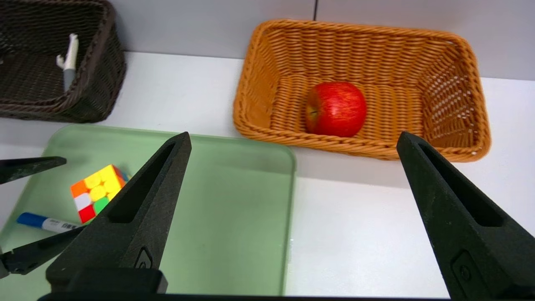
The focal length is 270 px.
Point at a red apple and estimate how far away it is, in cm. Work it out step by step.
Position in the image: (335, 108)
Endpoints: (306, 105), (366, 112)
Size in the image = √((366 − 306)² + (112 − 105)²) = 60 px
True size ≈ 7.7 cm
Depth = focal length × true size ÷ size in the image = 270 × 7.7 ÷ 60 = 34.6 cm
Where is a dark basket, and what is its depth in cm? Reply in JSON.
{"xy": [96, 83], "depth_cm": 38.6}
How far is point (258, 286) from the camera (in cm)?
32.6
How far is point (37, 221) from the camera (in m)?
0.36
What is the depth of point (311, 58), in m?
0.42
